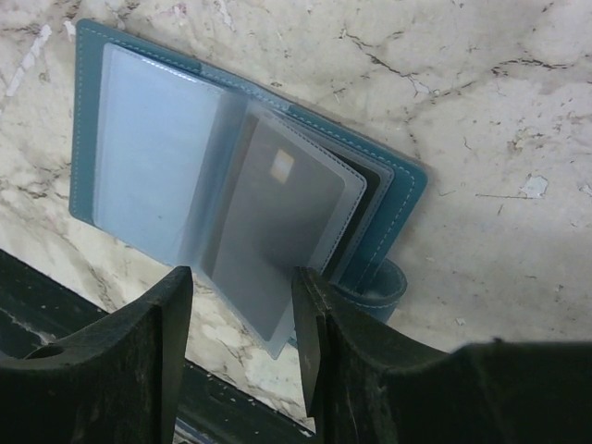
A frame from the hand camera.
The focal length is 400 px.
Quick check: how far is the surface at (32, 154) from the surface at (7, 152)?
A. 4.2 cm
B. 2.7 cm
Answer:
B. 2.7 cm
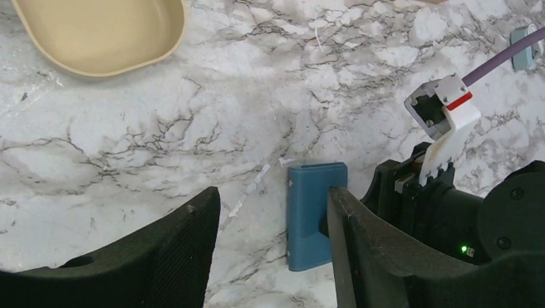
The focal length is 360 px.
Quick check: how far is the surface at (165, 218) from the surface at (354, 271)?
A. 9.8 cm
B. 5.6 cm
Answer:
B. 5.6 cm
